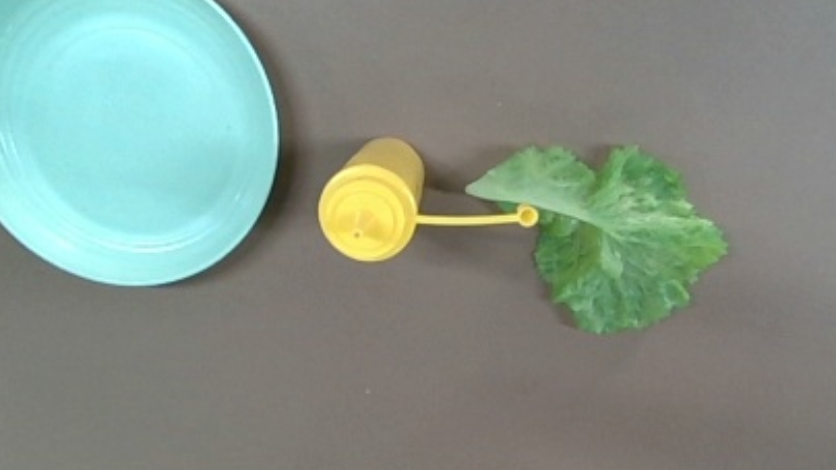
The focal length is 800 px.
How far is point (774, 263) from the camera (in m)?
0.541
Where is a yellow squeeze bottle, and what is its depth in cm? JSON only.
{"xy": [369, 216], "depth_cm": 37.7}
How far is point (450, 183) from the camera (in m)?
0.525
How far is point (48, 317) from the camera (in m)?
0.551
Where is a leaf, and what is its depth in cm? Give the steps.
Location: (621, 253)
Edge pixels: (545, 147), (673, 309)
Span in pixels = √((673 - 545)² + (309 - 147)²) = 206 px
True span ≈ 14.0 cm
Depth = focal length × true span / span in pixels = 800 × 14.0 / 206 = 54.4 cm
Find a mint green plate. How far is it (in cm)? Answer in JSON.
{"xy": [116, 127], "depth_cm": 50.7}
